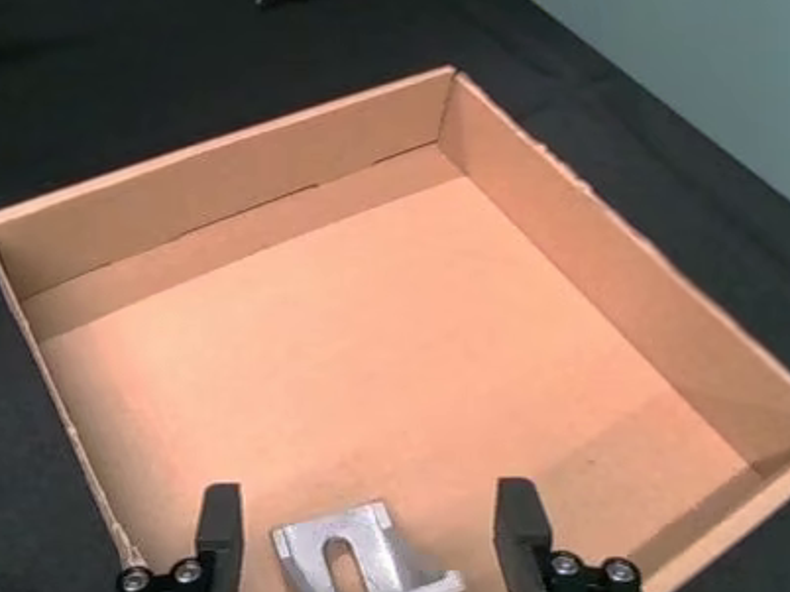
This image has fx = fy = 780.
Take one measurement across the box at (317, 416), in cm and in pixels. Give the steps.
Real size ≈ 20.7 cm
Opposite edges: (103, 512), (665, 261)
Size in the image = sqrt((665 - 103)^2 + (512 - 261)^2) = 616 px
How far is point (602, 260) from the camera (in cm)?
29.5
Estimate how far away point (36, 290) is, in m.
0.28
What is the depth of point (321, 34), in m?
0.41
